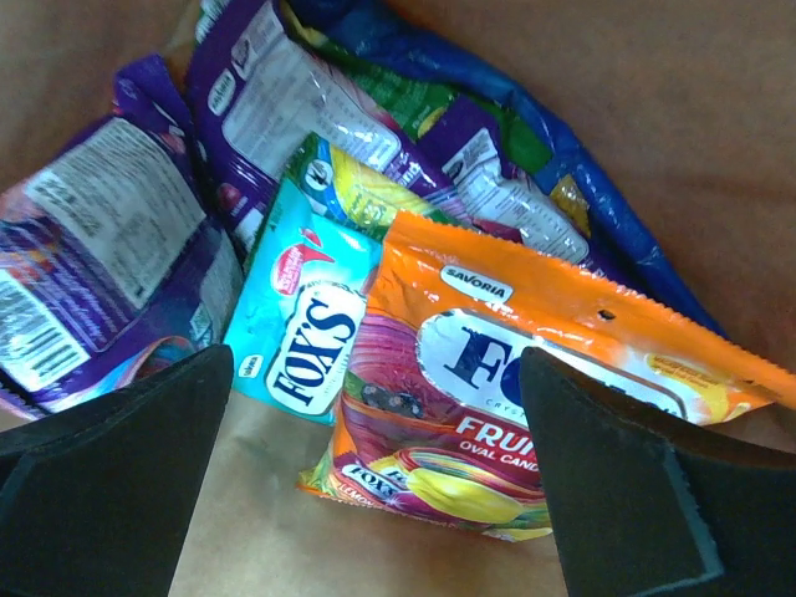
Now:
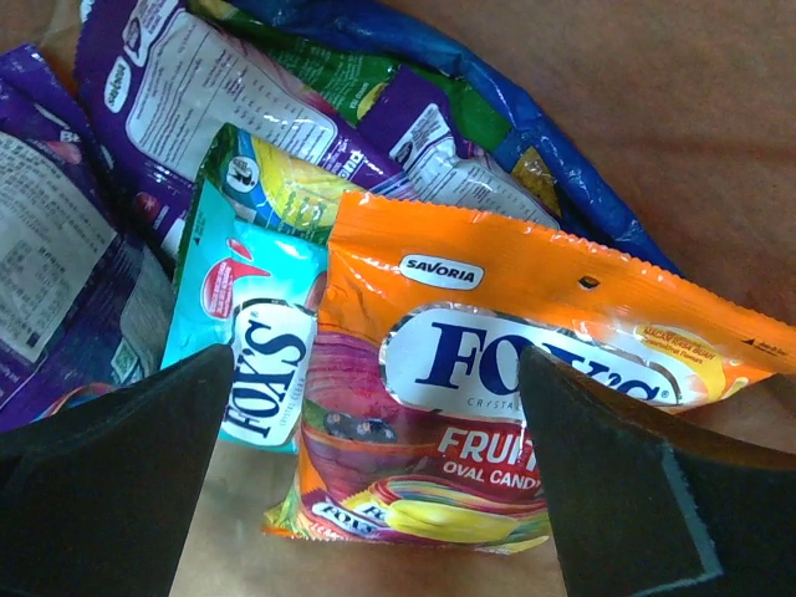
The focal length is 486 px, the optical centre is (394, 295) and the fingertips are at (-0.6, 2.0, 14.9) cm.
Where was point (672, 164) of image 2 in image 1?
[690, 199]
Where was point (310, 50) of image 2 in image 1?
[383, 75]
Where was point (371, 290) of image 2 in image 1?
[414, 286]
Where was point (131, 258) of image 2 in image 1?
[212, 237]
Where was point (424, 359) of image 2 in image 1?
[453, 349]
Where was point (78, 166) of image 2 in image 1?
[183, 156]
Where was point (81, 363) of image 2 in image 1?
[170, 318]
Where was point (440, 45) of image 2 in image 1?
[497, 80]
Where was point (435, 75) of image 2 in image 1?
[489, 104]
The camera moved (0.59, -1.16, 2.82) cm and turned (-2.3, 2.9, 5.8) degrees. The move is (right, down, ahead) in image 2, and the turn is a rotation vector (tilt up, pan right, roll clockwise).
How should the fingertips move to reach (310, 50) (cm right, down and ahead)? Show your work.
Match in image 1: (383, 75)
Lens distortion: small, but the point shifts too little to triangulate reliably
Estimated depth ≈ 18.5 cm
Right of the camera = (x - centre x) * depth / focal length = (310 - 394) * 18.5 / 486 = -3.2 cm
Down from the camera = (y - centre y) * depth / focal length = (50 - 295) * 18.5 / 486 = -9.3 cm
Offset = (right, down, depth) - fingertips = (-3.2, -9.3, 18.5) - (-0.6, 2.0, 14.9) = (-2.6, -11.3, 3.6) cm
If I closed now, would that point be between the fingertips? no
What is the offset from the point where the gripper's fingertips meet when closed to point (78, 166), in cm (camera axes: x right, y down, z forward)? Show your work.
Match in image 1: (183, 156)
Lens distortion: small
With the camera's turn undone = (183, 156) rotated by (2.3, -2.9, -5.8) degrees = (136, 155)
Disparity in x = 136 - 78 = 58 px
Pixels from centre = 136 - 394 = -258 px
Depth = (focal length * move right - pixels from centre * move ahead) / disparity = (486 * 0.59 - (-258) * 2.82) / 58 = (286.74 - (-727.56)) / 58 = 1014.3 / 58 = 17.5 cm
Right of the camera ≈ -11.5 cm
Down from the camera ≈ -4.8 cm
Offset = (right, down, depth) - fingertips = (-11.5, -4.8, 17.5) - (-0.6, 2.0, 14.9) = (-10.9, -6.8, 2.6) cm
If I closed now, would that point be between the fingertips? no
